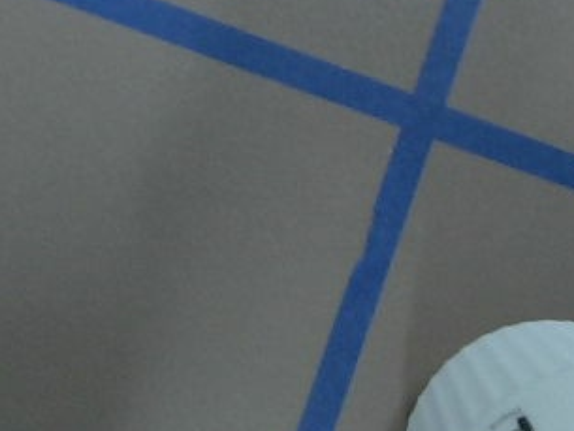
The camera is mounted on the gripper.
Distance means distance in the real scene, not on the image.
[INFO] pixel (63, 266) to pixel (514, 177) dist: 5.0 inches
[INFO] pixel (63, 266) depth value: 9.4 inches
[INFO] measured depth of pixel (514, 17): 9.6 inches
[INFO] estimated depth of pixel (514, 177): 9.7 inches
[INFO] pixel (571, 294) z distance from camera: 9.9 inches
